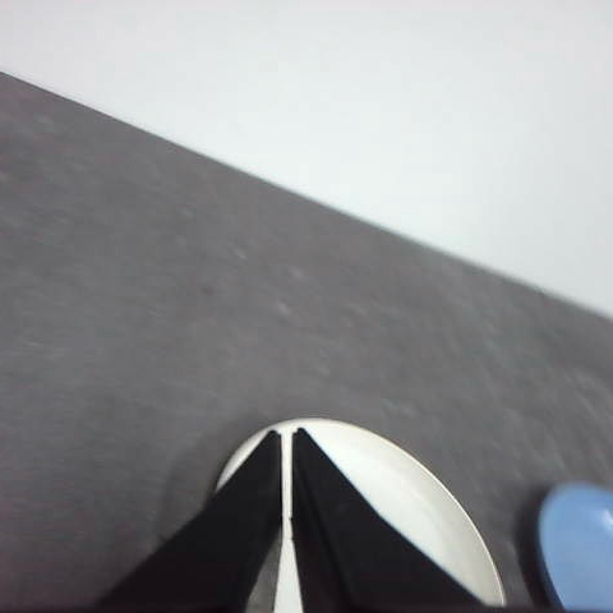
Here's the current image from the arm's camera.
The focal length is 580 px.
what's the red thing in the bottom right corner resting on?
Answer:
the thing in the bottom right corner is blue, not red, and it's resting on the dark grey surface.
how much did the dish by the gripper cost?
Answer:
can't tell from a photo
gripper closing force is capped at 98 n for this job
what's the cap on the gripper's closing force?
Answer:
the closing force is capped at 98 n.
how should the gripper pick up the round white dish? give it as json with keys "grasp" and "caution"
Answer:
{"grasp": "pinch the rim with one finger on each side", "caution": "close gently and keep it level while lifting"}
Looking through the wrist camera, do I go up or down to face the white plate at (x=406, y=512) head-on?
Answer:
Down in the wrist-cam view.
